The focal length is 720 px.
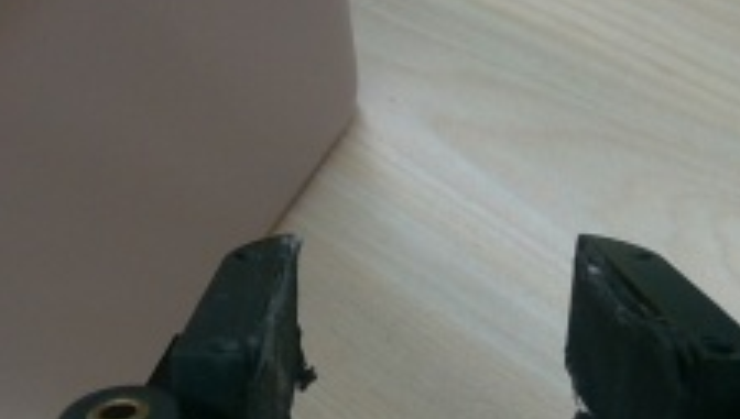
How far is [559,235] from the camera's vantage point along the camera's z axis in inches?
8.10

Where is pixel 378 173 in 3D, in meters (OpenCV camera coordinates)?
(0.003, -0.011, 0.221)

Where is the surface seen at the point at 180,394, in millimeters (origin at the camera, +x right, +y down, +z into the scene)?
(-19, 19, 72)

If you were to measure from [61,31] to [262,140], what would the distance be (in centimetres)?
7.4

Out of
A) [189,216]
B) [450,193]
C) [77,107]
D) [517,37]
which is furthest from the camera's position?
[517,37]

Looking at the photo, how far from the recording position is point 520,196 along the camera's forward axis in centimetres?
21.3

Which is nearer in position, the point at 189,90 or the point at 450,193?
the point at 189,90

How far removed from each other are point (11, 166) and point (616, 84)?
0.180m

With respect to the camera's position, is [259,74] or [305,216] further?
[305,216]

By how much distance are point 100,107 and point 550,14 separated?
0.169 metres

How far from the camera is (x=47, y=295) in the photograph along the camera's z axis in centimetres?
13.9

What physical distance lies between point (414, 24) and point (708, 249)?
0.392 ft

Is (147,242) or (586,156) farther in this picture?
(586,156)

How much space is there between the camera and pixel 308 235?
0.697 ft

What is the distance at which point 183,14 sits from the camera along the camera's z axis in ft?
0.435

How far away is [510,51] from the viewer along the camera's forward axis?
24.0 centimetres

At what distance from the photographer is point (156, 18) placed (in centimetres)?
12.7

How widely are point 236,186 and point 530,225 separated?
0.279ft

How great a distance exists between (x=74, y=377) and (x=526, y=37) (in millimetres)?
173

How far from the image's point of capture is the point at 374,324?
7.74 inches

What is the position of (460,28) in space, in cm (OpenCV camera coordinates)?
(3.1, -6.1, 24.7)

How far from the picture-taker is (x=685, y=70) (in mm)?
231

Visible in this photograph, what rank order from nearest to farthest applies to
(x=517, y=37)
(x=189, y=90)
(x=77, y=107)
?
(x=77, y=107) < (x=189, y=90) < (x=517, y=37)
